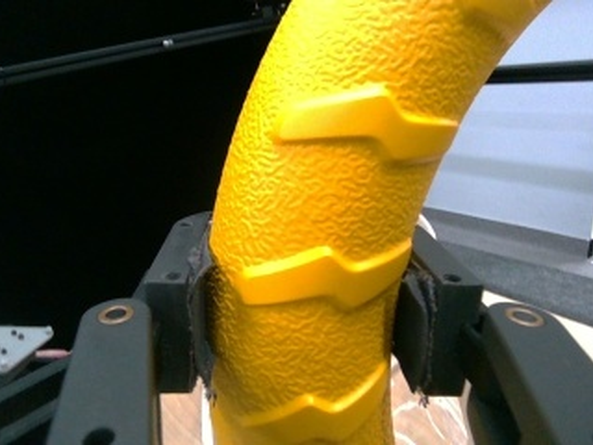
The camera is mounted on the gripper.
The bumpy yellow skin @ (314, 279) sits 70 millimetres from the camera.
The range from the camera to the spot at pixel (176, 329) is 73 millimetres.
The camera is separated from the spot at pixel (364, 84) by 62 millimetres.
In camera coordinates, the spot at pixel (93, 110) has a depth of 1077 millimetres.
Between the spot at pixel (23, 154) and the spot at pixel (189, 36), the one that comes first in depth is the spot at pixel (23, 154).
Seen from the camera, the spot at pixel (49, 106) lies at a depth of 1003 millimetres.
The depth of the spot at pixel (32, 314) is 1075 millimetres.
